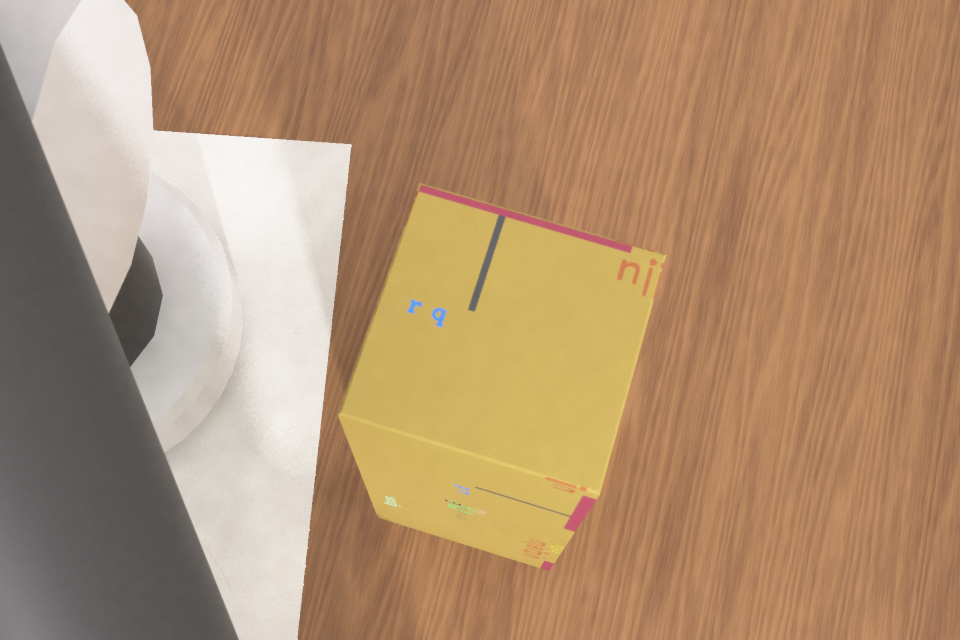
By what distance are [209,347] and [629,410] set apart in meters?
0.181

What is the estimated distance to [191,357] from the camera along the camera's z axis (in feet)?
1.646

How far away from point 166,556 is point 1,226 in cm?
8.1

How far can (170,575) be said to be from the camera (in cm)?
26.9

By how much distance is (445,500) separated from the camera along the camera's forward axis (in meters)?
0.422

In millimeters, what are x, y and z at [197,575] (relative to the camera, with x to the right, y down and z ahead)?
(-65, 59, 283)

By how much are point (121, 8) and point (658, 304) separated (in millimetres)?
277

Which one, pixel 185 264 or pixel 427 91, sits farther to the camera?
pixel 427 91

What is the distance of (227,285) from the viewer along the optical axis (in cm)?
51.4

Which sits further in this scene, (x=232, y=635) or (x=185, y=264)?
(x=185, y=264)

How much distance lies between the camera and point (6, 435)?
236mm

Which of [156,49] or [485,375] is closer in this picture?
[485,375]

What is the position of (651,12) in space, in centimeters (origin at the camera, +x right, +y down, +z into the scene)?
(8.3, -14.9, 59.6)

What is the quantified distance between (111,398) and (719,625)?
326 millimetres

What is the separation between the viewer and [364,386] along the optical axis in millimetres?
342

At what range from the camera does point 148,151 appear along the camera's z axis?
1.341ft

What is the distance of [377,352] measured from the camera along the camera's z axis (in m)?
0.345

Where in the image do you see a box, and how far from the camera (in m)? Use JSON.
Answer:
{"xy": [496, 374], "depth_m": 0.344}
